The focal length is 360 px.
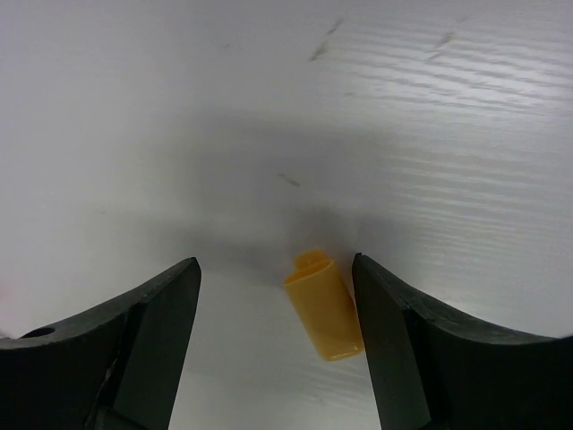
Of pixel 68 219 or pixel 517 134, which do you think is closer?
pixel 517 134

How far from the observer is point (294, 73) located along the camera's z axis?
13.8cm

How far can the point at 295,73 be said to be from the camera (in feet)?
0.451

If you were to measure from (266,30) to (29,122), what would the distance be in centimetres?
12.2

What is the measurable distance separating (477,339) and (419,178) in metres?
0.088

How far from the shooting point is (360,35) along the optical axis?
5.11 inches

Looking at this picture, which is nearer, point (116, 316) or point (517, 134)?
point (116, 316)

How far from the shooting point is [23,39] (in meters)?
0.156

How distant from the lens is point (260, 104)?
143 millimetres

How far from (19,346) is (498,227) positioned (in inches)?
5.87

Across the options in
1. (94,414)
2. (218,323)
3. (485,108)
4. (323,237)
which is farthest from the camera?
(218,323)

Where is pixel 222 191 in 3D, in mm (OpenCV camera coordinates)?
(-29, -12, 155)

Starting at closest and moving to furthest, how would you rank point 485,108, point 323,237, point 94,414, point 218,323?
point 94,414 → point 485,108 → point 323,237 → point 218,323

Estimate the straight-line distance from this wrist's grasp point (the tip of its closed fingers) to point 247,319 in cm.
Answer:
3.8

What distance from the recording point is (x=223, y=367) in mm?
178

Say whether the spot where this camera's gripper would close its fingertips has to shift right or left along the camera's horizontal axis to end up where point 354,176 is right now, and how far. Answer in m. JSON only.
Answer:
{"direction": "right", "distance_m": 0.032}

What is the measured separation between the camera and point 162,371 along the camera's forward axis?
105 mm

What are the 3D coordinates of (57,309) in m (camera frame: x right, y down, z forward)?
(-0.126, 0.050, 0.191)

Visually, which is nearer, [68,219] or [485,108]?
[485,108]

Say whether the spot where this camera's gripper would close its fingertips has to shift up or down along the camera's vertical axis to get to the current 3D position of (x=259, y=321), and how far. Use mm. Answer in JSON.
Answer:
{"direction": "down", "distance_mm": 30}

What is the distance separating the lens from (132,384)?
8.5 cm

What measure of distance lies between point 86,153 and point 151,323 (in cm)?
10.6

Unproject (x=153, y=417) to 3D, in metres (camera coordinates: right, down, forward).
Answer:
(-0.038, 0.056, 0.098)

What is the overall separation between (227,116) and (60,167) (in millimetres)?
89

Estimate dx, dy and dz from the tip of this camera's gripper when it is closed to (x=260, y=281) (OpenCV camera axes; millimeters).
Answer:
(-8, 10, 13)

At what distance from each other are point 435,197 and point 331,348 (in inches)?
2.91

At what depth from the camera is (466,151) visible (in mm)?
132
